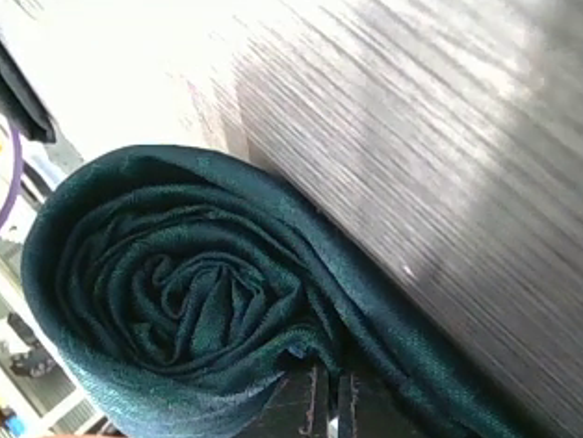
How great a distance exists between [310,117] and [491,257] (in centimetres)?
3.1

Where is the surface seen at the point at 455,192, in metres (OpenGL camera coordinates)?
(0.018, 0.003, -0.078)

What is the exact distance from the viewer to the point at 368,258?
0.118 meters

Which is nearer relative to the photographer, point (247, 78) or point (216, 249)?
point (247, 78)

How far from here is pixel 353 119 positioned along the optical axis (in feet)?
0.287

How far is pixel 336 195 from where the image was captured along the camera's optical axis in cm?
11.0

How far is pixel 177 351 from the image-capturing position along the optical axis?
13.3 centimetres

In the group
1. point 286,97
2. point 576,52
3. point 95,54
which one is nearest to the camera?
point 576,52

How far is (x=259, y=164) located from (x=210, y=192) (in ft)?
0.034

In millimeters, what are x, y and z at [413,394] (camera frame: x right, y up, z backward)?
(20, -28, -115)

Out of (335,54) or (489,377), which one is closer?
(335,54)

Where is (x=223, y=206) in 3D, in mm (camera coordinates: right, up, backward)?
(-12, 2, -136)

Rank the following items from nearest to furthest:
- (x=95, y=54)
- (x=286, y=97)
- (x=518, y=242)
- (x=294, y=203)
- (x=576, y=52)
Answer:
1. (x=576, y=52)
2. (x=518, y=242)
3. (x=286, y=97)
4. (x=294, y=203)
5. (x=95, y=54)

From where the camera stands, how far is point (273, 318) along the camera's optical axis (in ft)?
0.424

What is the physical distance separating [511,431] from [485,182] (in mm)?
51

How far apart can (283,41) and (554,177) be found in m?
0.040

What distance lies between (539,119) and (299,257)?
73 mm

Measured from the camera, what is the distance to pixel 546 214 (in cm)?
6.6

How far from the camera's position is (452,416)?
0.367ft

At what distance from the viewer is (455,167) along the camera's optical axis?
0.075m

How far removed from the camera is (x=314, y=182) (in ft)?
0.379

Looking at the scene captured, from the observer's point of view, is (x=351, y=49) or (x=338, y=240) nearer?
(x=351, y=49)
